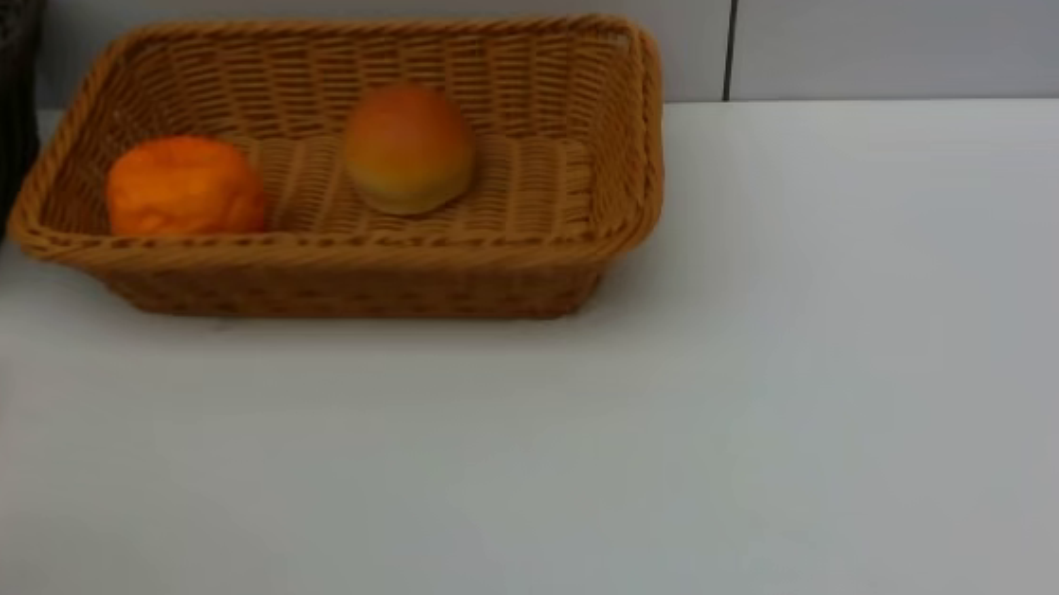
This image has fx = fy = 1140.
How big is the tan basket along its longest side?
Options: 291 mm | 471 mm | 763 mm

291 mm

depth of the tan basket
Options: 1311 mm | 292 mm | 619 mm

619 mm

